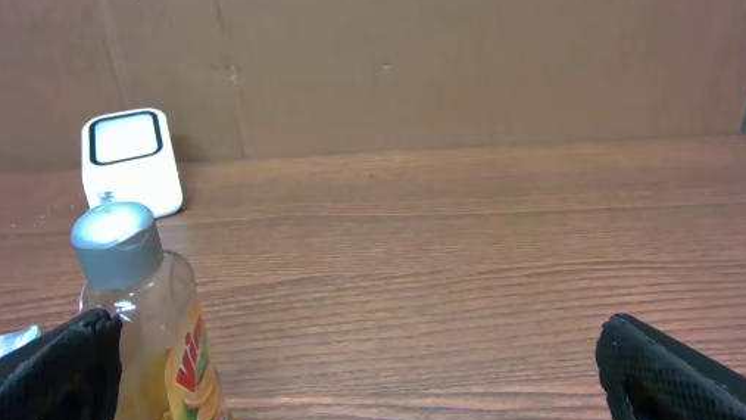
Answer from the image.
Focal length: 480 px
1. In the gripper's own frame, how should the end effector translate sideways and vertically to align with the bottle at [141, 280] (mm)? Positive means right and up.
-92, -51
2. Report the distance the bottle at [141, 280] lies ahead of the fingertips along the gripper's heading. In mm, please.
80
